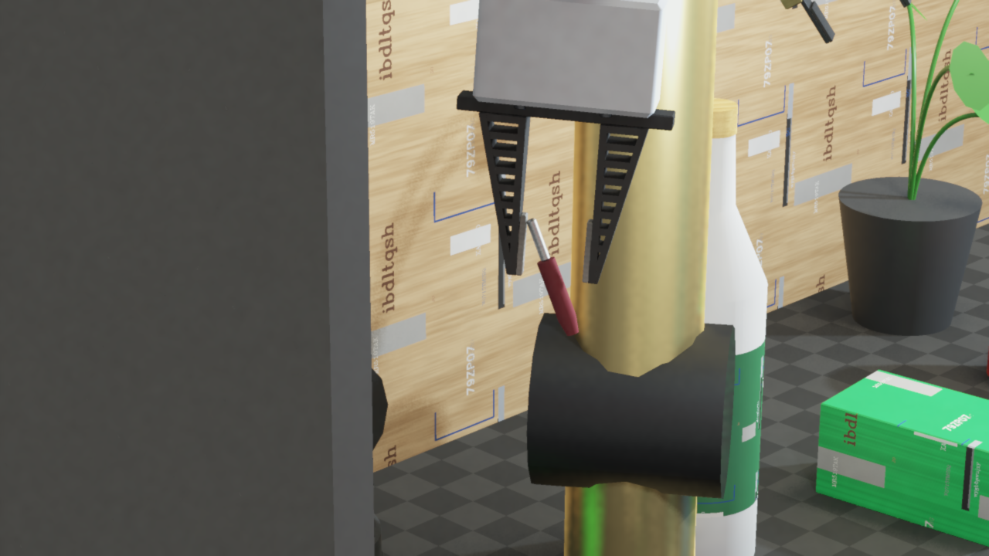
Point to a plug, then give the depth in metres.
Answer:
(554, 283), 0.953 metres

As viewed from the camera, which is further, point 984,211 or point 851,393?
point 984,211

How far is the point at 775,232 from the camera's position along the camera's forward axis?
2461 millimetres

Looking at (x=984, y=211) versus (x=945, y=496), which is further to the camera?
(x=984, y=211)

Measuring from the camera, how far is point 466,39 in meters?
2.056

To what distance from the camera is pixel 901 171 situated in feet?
8.544

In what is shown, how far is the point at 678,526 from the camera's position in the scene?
4.362ft

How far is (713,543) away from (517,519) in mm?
148

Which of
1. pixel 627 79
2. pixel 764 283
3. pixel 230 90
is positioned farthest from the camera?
pixel 764 283

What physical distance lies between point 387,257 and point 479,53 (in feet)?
3.736

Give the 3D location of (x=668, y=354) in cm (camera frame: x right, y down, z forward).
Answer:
(9.6, 4.2, 128.9)

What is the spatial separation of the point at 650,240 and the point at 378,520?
334 mm

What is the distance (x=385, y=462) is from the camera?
6.946ft

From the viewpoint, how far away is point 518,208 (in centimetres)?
94.5

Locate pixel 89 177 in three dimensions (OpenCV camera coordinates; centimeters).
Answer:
(-16.0, -4.0, 92.9)

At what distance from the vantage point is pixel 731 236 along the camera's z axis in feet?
4.739

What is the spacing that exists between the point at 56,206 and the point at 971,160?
1900 mm

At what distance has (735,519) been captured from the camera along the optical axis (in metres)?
1.497
